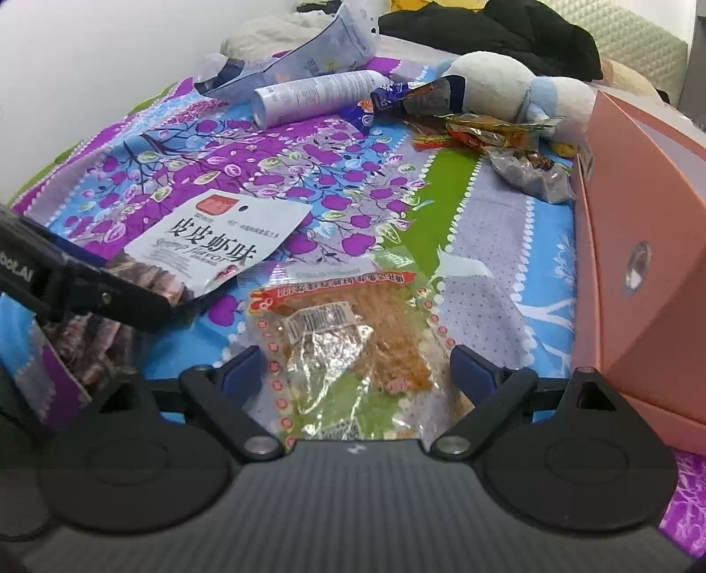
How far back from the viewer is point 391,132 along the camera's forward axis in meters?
0.37

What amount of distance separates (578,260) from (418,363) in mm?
158

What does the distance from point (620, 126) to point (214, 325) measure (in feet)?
0.99

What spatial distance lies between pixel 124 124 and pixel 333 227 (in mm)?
519

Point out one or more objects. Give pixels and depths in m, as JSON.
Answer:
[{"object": "pink box", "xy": [636, 247], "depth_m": 0.117}, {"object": "orange snack packet", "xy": [349, 335], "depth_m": 0.140}]

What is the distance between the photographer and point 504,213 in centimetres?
25.1

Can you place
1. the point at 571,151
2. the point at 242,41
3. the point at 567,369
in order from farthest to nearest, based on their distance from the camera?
the point at 242,41
the point at 571,151
the point at 567,369

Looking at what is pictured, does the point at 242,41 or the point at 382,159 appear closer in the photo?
the point at 382,159

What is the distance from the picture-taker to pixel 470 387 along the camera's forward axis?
0.11m

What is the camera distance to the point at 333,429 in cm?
11.8

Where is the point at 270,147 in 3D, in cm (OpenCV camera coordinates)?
(-9.1, -13.0, 31.5)

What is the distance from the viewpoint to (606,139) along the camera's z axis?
195mm

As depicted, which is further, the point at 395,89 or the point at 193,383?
the point at 395,89

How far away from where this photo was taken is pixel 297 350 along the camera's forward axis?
140mm

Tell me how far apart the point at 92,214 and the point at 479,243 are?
35.0 cm

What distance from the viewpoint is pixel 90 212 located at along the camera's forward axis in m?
0.24

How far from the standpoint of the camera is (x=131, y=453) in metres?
0.04

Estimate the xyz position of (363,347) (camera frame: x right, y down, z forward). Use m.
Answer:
(0.002, 0.032, 0.137)
